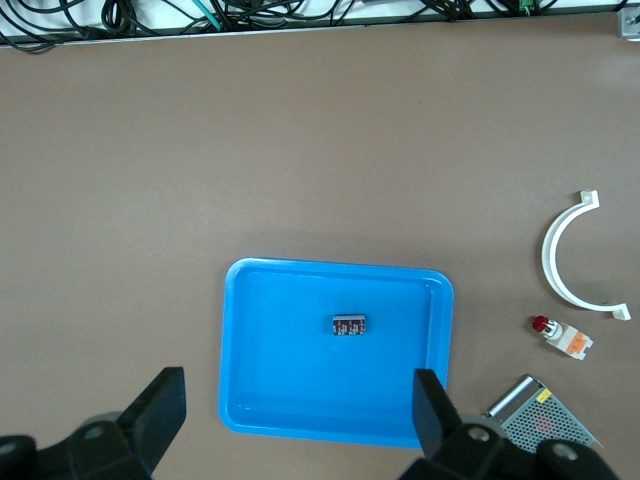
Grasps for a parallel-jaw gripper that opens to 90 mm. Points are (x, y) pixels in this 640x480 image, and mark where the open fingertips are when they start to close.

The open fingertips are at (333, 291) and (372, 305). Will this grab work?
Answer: No

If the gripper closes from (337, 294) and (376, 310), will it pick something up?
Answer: No

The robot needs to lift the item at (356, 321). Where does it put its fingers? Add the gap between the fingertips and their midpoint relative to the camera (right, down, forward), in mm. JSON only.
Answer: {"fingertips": [[348, 306], [349, 337]], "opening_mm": 47, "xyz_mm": [38, 117, 586]}

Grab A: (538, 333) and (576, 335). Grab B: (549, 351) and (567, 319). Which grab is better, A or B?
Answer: B

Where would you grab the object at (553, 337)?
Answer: [[547, 350], [566, 318]]

